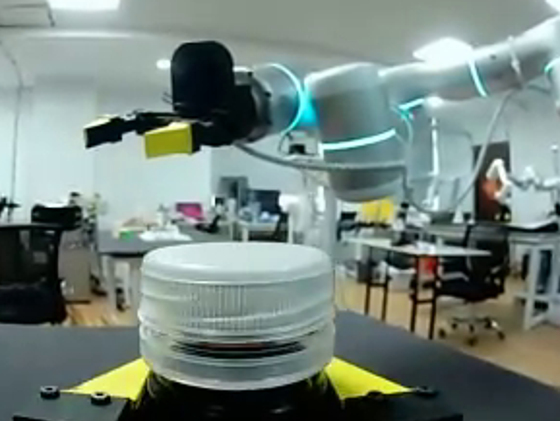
Tell me the distance from the camera to point (61, 22). (Unit: feet)
7.5
How much larger is the depth of point (396, 350) than that of point (278, 103) in feet?
0.3
As seen in the photo, which lies farther from the camera: point (462, 326) or point (444, 45)?
point (462, 326)
Say how far point (462, 326) is from point (390, 20). (Unit: feet)
9.2
What's the z-distance of point (537, 363) from the camera in feet?
8.1
How far is point (390, 20) from where the picture was taken in feet?
8.5
Measure point (444, 45) to point (537, 363), straight line. (Unit: feet)
8.3
